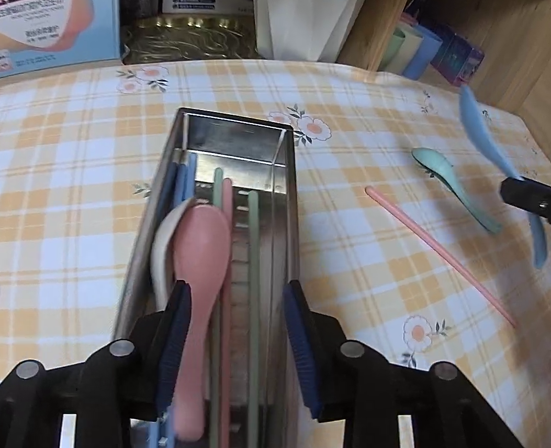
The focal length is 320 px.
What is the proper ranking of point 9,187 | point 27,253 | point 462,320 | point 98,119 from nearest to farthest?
point 27,253 → point 9,187 → point 462,320 → point 98,119

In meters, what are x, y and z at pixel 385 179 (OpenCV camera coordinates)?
(0.116, -0.044, 0.321)

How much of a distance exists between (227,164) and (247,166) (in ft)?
0.058

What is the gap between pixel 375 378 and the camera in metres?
0.067

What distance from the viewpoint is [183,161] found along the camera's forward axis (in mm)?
260

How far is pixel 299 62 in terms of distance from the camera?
1.335 feet

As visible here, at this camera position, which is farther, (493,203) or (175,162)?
(493,203)

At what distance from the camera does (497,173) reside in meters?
0.414

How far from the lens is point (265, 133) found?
26.2cm

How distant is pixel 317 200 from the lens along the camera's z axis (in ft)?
0.920

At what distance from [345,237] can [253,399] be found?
0.486 feet

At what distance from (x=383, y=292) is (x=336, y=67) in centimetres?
32.3

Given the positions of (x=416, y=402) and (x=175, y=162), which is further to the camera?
(x=175, y=162)

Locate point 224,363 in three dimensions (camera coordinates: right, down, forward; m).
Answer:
(-0.029, 0.086, 0.184)

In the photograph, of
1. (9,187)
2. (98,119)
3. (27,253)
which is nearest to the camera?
(27,253)

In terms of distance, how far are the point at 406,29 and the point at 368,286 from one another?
0.491 meters

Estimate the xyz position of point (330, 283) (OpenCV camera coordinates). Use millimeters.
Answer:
(42, 45, 237)

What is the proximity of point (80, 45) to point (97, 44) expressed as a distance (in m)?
0.026

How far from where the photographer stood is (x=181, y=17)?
1.589 feet

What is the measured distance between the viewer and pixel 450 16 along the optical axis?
630 mm

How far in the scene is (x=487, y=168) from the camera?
0.412 metres

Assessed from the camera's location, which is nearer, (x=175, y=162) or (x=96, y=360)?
(x=96, y=360)

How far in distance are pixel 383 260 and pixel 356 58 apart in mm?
335
